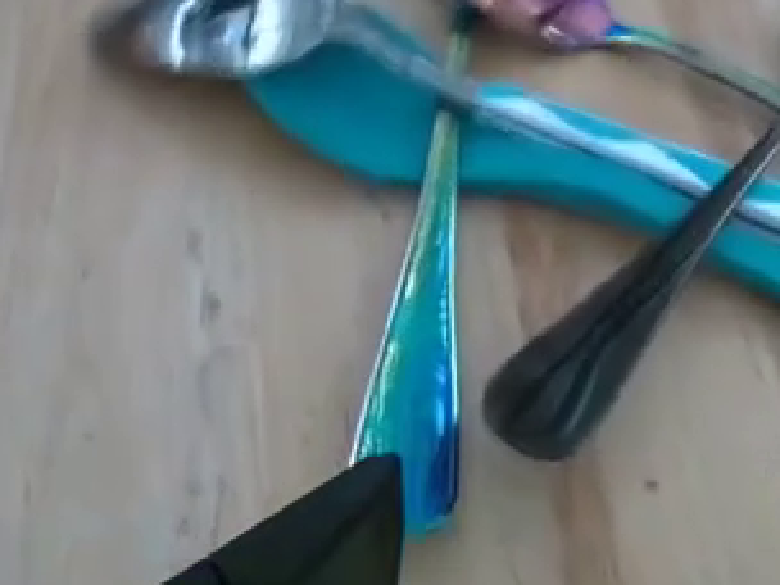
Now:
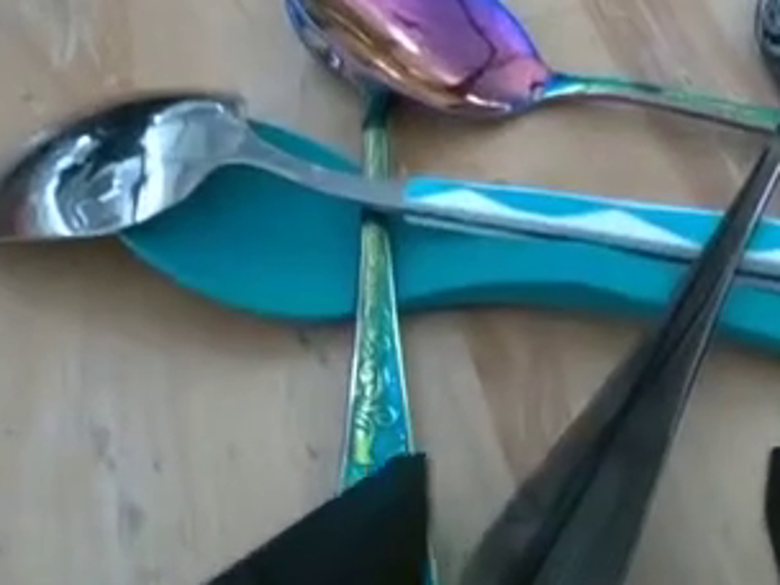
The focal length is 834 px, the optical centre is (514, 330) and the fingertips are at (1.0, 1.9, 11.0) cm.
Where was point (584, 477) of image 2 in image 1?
[581, 341]
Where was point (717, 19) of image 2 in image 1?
[759, 5]
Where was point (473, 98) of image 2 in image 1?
[551, 28]
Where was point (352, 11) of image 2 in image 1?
out of view
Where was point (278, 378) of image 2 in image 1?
[346, 222]
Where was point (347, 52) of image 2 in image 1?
out of view
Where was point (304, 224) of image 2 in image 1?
[389, 100]
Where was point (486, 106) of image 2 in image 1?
[558, 36]
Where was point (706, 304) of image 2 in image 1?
[704, 232]
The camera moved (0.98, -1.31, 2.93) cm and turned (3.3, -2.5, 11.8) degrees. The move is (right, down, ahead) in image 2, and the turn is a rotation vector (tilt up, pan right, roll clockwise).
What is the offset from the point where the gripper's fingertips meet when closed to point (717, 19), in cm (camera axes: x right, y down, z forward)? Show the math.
In image 1: (759, 5)
Lens distortion: small, but the point shifts too little to triangulate reliably
Depth by eye ~ 17.5 cm
Right of the camera = (x - centre x) * depth / focal length = (717 - 514) * 17.5 / 834 = 4.3 cm
Down from the camera = (y - centre y) * depth / focal length = (19 - 330) * 17.5 / 834 = -6.5 cm
From the fingertips = (right, down, depth) - fingertips = (4.3, -6.5, 17.5) - (1.0, 1.9, 11.0) = (3.3, -8.4, 6.5) cm
Between the fingers? no
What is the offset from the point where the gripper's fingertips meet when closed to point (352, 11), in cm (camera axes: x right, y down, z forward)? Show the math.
In image 1: out of view, so can't triangulate
Depth by eye ~ 14.3 cm
Right of the camera = (x - centre x) * depth / focal length = (352 - 514) * 14.3 / 834 = -2.8 cm
Down from the camera = (y - centre y) * depth / focal length = (11 - 330) * 14.3 / 834 = -5.5 cm
From the fingertips = (right, down, depth) - fingertips = (-2.8, -5.5, 14.3) - (1.0, 1.9, 11.0) = (-3.8, -7.4, 3.3) cm
Between the fingers? no
